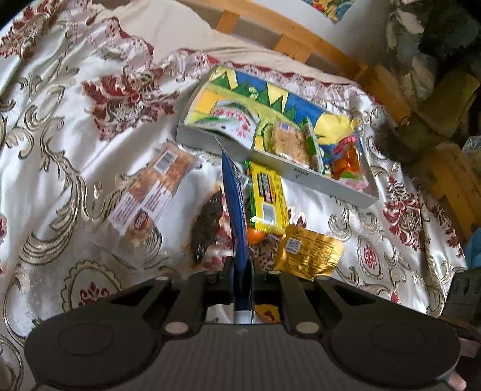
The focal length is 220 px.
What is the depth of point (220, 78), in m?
0.415
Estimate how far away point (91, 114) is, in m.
0.208
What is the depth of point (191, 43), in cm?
39.1
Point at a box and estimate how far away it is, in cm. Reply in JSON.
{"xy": [264, 102], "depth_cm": 43.2}
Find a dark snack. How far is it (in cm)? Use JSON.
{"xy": [206, 224], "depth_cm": 22.9}
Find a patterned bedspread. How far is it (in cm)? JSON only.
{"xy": [87, 106], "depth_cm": 20.4}
